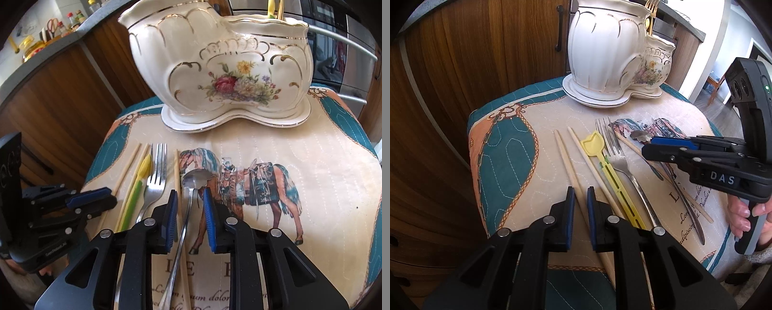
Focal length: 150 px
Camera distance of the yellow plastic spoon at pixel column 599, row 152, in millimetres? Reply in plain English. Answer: I'd say 151mm.
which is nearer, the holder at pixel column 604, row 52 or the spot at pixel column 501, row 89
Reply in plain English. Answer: The closer one is the holder at pixel column 604, row 52.
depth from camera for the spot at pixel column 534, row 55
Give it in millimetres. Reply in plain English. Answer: Somewhere near 334mm.
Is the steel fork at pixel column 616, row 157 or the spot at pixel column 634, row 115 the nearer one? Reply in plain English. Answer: Should be the steel fork at pixel column 616, row 157.
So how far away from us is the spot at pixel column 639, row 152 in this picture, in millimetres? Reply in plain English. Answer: Roughly 162mm from the viewpoint.
